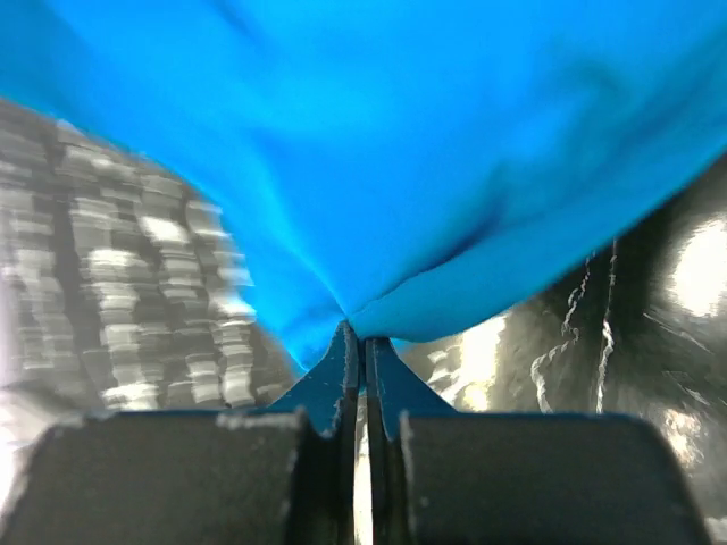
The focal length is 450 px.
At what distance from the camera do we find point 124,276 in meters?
0.360

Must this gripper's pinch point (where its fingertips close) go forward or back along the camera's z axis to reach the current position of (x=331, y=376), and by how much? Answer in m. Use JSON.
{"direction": "back", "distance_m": 0.051}

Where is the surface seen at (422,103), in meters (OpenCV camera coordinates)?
(0.021, -0.066, 0.169)

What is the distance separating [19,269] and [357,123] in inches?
18.97

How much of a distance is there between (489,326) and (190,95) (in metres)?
0.177

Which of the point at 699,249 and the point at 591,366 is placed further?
the point at 591,366

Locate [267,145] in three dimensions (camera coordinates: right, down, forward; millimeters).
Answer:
(-46, -61, 205)

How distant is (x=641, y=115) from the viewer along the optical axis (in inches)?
5.65

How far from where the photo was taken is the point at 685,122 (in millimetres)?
142

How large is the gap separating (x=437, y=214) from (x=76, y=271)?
376mm

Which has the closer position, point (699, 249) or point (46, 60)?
point (699, 249)

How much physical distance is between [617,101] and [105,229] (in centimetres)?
37.2

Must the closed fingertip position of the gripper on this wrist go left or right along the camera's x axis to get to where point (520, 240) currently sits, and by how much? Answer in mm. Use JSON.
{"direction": "right", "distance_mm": 58}

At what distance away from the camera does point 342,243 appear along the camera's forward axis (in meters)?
0.195

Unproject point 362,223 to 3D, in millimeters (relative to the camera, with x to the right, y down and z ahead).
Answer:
(-2, -23, 190)

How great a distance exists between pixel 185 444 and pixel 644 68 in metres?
0.165

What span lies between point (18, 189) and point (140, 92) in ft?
1.089

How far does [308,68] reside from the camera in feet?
0.612

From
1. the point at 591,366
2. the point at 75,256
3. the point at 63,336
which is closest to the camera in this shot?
the point at 591,366

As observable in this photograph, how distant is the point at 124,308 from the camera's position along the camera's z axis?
36.9 centimetres

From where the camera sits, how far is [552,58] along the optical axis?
14.5 centimetres

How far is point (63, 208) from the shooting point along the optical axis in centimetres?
40.0

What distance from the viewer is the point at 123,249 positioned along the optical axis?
35.4 centimetres

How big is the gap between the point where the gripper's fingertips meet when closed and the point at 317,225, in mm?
70

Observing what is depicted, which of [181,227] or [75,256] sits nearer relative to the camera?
[181,227]

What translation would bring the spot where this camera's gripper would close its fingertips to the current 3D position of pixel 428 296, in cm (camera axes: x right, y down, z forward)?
(2.3, -1.3, 0.4)

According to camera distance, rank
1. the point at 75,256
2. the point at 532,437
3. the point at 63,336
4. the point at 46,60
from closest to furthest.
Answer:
the point at 532,437, the point at 46,60, the point at 75,256, the point at 63,336
